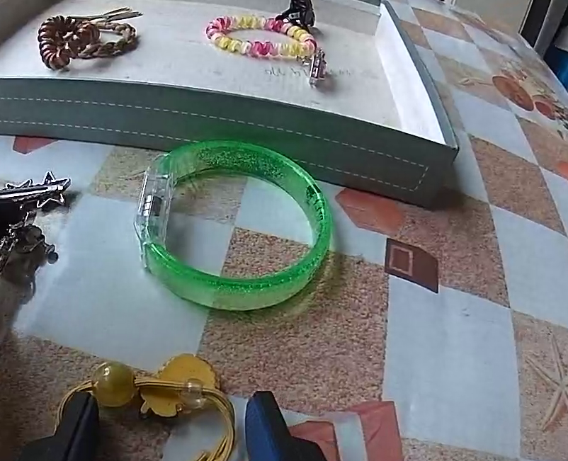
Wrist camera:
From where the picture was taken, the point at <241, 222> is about 0.172 m away.
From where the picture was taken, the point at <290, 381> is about 0.132 m away.
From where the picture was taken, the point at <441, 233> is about 0.195 m away.
